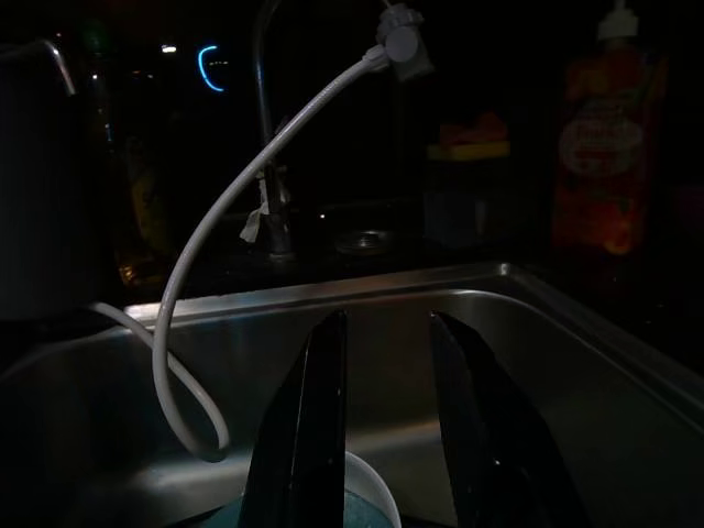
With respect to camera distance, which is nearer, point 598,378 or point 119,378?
point 598,378

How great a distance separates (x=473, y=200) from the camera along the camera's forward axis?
519 mm

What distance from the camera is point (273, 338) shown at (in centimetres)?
47.7

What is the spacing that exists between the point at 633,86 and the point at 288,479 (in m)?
0.503

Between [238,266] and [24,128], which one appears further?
[238,266]

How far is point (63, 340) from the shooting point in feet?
1.449

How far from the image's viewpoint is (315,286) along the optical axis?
1.631ft

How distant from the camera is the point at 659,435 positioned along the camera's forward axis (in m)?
0.304

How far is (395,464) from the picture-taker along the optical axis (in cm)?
48.9

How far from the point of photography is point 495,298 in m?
0.478

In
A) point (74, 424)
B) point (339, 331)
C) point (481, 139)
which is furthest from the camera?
point (481, 139)

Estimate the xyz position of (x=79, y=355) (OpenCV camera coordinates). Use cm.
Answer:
(-27.0, 10.1, 43.9)

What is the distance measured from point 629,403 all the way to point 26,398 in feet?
1.660

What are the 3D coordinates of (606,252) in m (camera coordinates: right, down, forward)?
(0.274, -0.002, 0.473)

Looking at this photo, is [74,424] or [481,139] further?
[481,139]

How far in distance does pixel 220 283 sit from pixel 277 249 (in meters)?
0.076

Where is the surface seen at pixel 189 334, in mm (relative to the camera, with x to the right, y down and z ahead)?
(-168, 84, 462)

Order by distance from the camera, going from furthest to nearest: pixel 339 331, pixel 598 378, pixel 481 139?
pixel 481 139
pixel 598 378
pixel 339 331

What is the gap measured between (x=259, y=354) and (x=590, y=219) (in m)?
0.385

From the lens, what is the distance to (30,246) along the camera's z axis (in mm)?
404

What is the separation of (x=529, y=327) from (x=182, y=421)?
32.9 centimetres

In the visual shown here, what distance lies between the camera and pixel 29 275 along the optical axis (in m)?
0.410

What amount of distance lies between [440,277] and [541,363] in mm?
140
